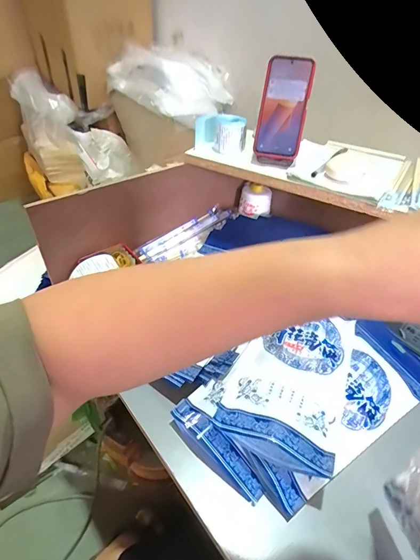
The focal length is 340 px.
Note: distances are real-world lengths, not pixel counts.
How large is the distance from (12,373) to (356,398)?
1.379 feet

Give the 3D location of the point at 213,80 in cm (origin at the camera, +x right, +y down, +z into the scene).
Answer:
(1.3, -73.8, 125.2)

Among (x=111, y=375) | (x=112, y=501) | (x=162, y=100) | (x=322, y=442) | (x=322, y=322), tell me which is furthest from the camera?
(x=162, y=100)

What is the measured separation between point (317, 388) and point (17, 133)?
1948mm

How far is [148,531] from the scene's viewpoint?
29.01 inches

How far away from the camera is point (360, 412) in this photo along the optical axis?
45.1 centimetres

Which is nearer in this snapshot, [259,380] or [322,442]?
[322,442]

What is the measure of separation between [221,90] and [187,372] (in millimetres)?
1163

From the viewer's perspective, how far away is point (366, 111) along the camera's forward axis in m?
1.004

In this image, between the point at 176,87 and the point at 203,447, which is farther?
the point at 176,87

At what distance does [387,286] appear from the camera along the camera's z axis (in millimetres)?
139

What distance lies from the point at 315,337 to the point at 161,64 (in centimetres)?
111.1

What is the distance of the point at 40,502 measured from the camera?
2.826 ft

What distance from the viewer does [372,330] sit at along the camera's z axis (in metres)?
0.543

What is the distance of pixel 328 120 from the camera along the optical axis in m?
1.022

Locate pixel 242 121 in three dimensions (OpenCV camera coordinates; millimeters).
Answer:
(60, -291, 620)

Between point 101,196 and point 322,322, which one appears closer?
point 322,322

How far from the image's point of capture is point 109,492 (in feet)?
2.863

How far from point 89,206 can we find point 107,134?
994 mm

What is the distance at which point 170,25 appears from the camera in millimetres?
1302

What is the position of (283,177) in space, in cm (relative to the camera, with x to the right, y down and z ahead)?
(12.5, -17.6, 57.7)

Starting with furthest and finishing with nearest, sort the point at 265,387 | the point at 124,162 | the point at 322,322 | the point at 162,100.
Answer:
the point at 124,162, the point at 162,100, the point at 322,322, the point at 265,387

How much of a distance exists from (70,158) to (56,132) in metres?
0.190
